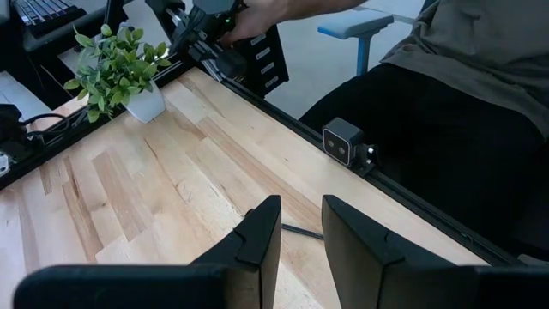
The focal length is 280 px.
For the arm to point straight at the green plant at (113, 81), its up/down shift in the gripper's own frame is 0.02 meters up.
The forward distance from the fingertips along the gripper's axis to the green plant at (113, 81) is 0.35 meters.
To line the gripper up with the green plant at (113, 81), it needs to move 0.27 meters to the left.
